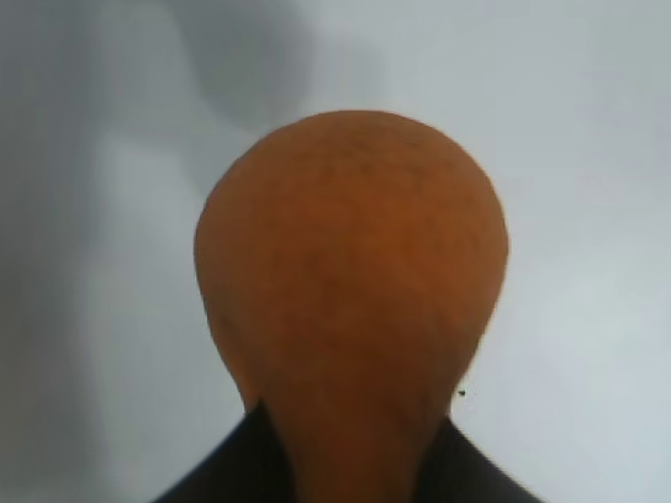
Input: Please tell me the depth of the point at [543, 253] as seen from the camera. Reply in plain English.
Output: The camera is separated from the point at [543, 253] by 26.7 centimetres.
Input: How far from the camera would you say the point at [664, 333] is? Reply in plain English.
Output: Seen from the camera, the point at [664, 333] lies at a depth of 26.9 centimetres.
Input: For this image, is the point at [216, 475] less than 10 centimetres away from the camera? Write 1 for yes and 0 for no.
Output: 1
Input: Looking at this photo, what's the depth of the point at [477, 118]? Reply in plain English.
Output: In camera coordinates, the point at [477, 118] has a depth of 25.9 centimetres.
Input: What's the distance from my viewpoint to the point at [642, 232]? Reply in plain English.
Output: The image puts the point at [642, 232] at a depth of 26.2 centimetres.
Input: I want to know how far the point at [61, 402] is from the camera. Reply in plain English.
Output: From the viewpoint of this photo, the point at [61, 402] is 30.1 centimetres away.
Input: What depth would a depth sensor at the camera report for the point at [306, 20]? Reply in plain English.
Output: From where the picture was taken, the point at [306, 20] is about 25.7 centimetres away.
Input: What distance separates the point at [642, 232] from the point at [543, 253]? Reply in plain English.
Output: The straight-line distance between the point at [642, 232] and the point at [543, 253] is 4.0 centimetres.
